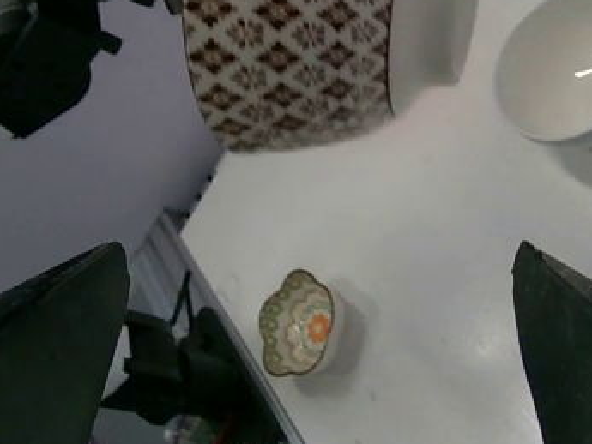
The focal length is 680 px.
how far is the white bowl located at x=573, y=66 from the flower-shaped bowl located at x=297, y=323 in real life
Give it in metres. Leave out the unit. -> 0.342
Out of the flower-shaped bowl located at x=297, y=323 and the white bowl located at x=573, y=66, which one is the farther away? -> flower-shaped bowl
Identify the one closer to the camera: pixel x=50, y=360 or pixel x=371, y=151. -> pixel x=50, y=360
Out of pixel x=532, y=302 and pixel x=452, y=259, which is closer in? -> pixel x=532, y=302
